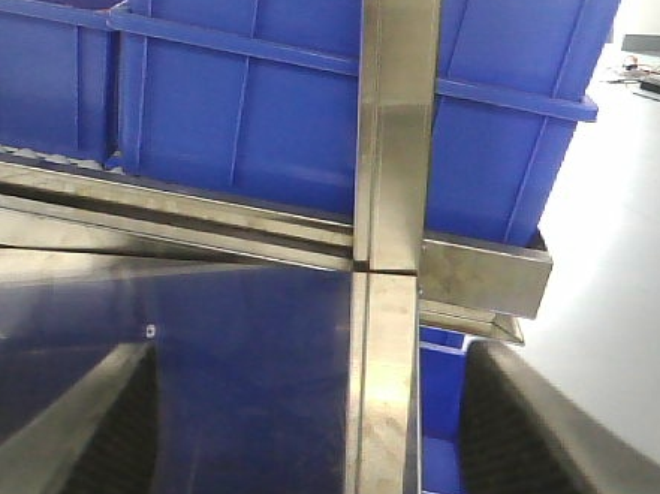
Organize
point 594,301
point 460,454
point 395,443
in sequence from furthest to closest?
point 594,301 > point 395,443 > point 460,454

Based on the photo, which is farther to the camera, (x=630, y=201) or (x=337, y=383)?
(x=630, y=201)

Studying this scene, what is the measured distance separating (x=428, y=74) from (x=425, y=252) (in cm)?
21.0

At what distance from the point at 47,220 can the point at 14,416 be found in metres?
0.265

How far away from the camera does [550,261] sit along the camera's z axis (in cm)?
74.6

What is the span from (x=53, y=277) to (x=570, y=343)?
1.568 m

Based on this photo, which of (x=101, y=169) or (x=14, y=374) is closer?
(x=14, y=374)

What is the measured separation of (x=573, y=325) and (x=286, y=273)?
1.515 m

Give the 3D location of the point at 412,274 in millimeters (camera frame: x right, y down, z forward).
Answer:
(78, 26, 709)

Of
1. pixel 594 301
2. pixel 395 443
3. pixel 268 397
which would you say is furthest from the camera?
pixel 594 301

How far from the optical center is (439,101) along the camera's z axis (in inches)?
28.64

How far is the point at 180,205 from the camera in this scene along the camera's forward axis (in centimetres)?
75.2

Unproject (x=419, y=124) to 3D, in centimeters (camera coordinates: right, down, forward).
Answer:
(7.7, -10.6, 63.9)

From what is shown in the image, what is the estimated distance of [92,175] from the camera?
2.467ft

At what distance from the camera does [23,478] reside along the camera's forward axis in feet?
0.255

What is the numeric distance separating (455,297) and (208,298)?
272 millimetres

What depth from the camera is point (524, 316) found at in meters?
0.787

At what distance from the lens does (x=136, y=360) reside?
0.111 meters

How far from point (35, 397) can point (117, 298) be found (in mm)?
138

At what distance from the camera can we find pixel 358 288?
68.0cm

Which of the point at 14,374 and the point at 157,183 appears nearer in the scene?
the point at 14,374

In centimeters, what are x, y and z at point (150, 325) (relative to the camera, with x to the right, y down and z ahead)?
(-14.8, 6.5, 61.0)

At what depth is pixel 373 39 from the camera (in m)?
0.611
